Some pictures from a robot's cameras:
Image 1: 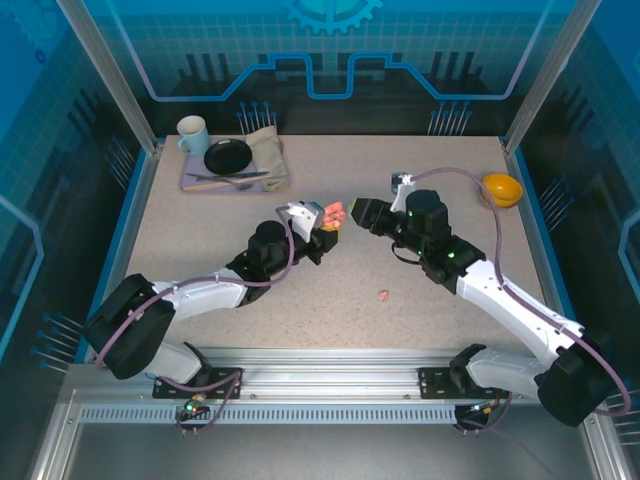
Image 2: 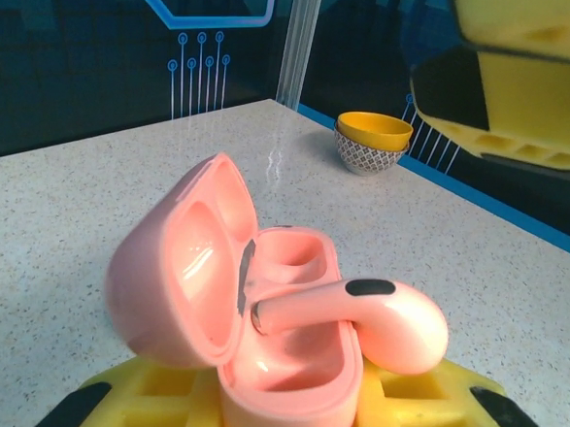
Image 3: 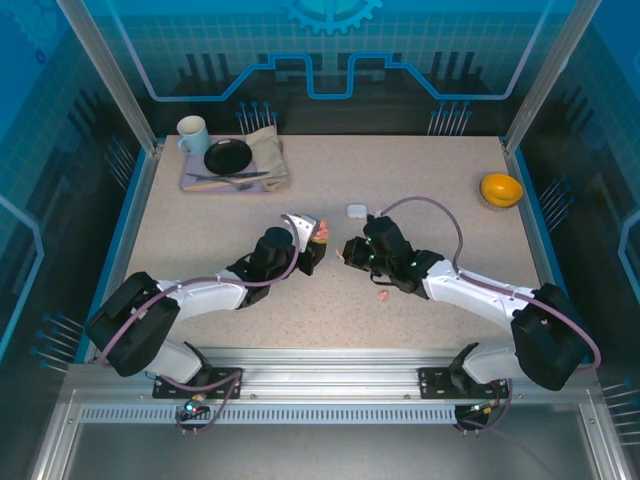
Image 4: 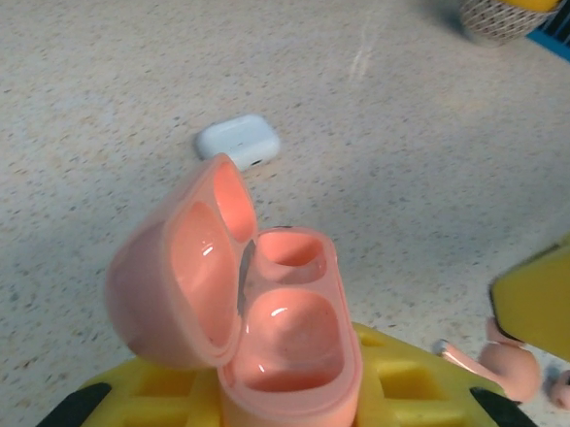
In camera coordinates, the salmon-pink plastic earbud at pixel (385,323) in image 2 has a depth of 6.0 cm.
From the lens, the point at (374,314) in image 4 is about 23.1 cm away.
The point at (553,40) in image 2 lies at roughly 6.4 cm from the camera.
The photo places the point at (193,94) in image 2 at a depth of 64.1 cm.
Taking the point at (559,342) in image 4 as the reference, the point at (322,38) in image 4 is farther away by 33.5 cm.
